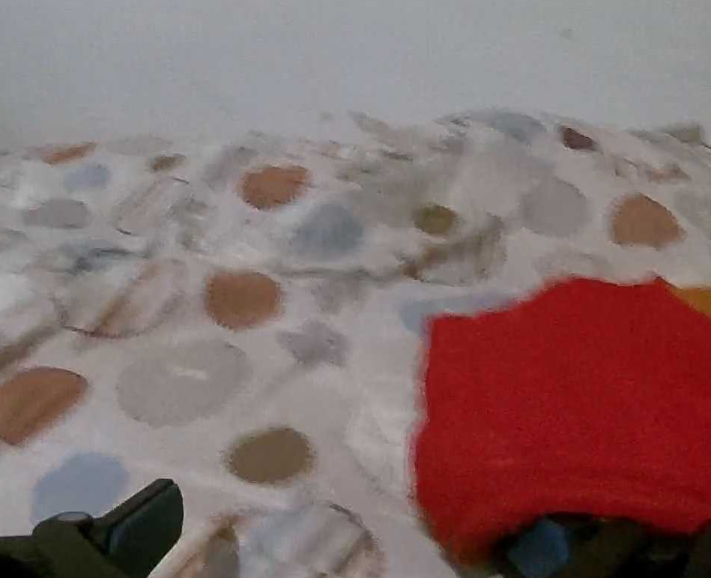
* **the spot at (410, 270) range from camera:** 37.4 cm
* **the spot at (629, 55) range from camera:** 113.8 cm
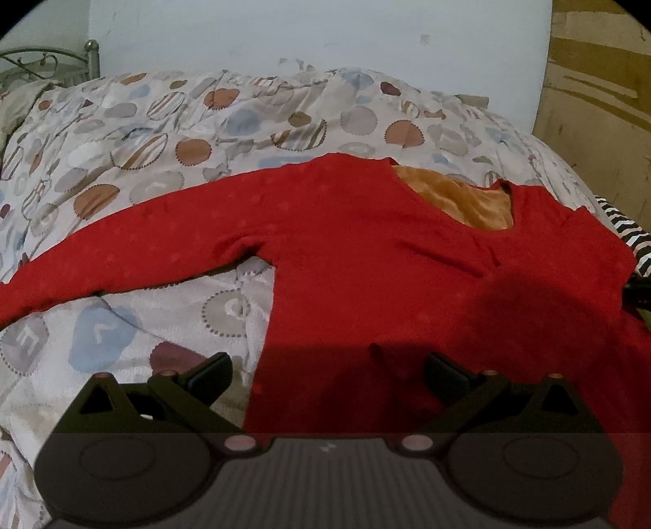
* **the spot at (323, 126) range from camera:** 39.9 cm
* **the spot at (523, 151) range from camera:** 42.0 cm
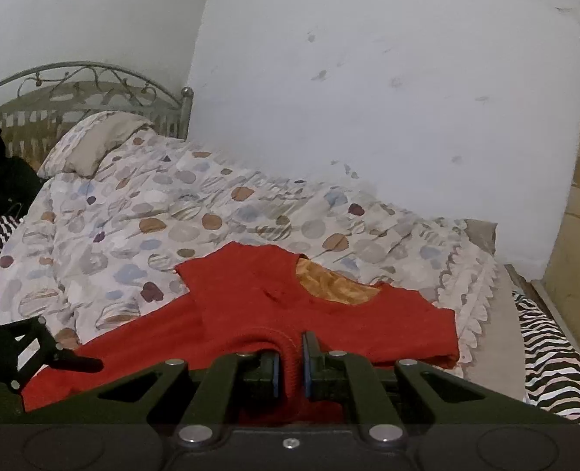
* **the spot at (188, 305) range from camera:** 44.9 cm
* **the spot at (199, 116) range from camera:** 201.2 cm
